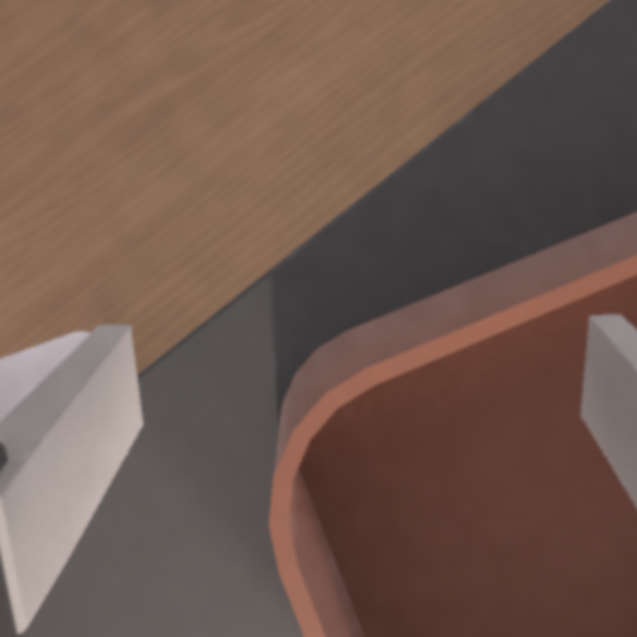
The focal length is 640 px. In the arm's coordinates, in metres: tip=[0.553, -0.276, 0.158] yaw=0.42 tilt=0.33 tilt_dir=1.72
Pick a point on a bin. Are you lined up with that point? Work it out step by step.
Bin: pixel (504, 455)
Going straight down, the gripper lands at: (329, 308)
Error right in the image ≈ 0.074 m
Error up in the image ≈ -0.066 m
Image right, in the arm's axes = (cos(yaw), sin(yaw)) = (cos(0.42), sin(0.42)) = (0.913, 0.408)
Image up, in the arm's axes = (-sin(yaw), cos(yaw)) = (-0.408, 0.913)
Move = error right × image right + error up × image up = 0.074 × (0.913, 0.408) + (-0.066) × (-0.408, 0.913) = (0.094, -0.030) m
Target = tip + move = (0.553, -0.276) + (0.094, -0.030) = (0.647, -0.306) m
Length of the move = √(0.094² + (-0.030)²) = 0.099 m
Lined up (within 0.02 m)? 0.099 ≥ 0.02, so no
